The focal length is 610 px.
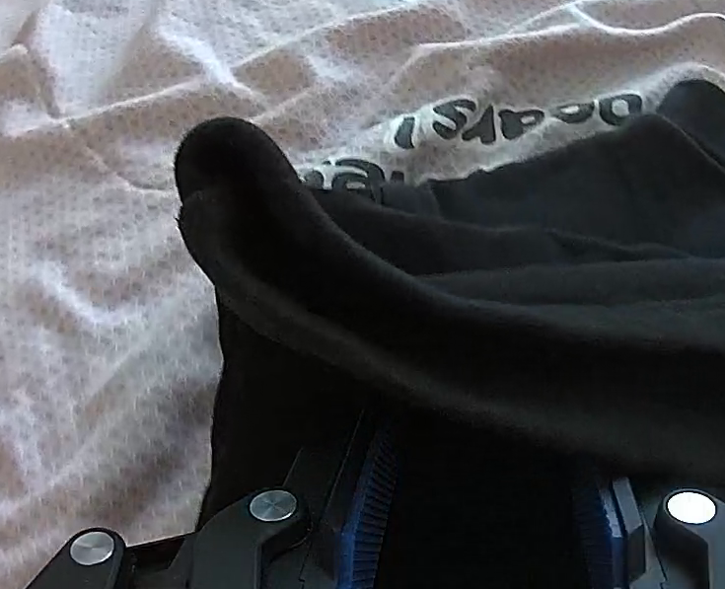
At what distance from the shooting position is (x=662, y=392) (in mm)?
101

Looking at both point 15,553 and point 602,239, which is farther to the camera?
point 602,239

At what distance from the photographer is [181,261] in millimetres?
182

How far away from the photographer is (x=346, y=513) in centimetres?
8.3

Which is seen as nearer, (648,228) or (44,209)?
(648,228)

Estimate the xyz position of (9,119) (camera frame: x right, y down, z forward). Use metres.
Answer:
(-0.151, -0.067, 0.216)

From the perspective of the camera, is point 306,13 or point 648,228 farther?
point 306,13

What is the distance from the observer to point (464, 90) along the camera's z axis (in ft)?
0.682

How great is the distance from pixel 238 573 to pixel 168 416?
0.090 meters

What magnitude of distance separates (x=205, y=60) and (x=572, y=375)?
196 millimetres

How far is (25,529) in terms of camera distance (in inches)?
5.33

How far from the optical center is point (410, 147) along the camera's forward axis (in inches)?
7.71

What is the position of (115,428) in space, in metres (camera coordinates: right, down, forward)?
(-0.067, 0.036, 0.151)

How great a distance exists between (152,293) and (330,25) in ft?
0.439

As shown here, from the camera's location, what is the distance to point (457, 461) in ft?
0.413

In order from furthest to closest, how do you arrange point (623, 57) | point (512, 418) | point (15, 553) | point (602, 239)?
point (623, 57), point (602, 239), point (15, 553), point (512, 418)

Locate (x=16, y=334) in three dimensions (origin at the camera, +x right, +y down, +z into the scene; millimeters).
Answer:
(-111, 14, 171)

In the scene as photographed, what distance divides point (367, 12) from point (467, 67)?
6.3 centimetres

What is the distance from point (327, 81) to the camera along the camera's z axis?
0.219 metres

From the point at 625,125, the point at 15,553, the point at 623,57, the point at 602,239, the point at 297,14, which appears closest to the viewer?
the point at 15,553

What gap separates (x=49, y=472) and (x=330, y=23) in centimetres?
19.7

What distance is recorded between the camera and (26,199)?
20.0 centimetres

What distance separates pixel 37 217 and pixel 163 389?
3.58 inches
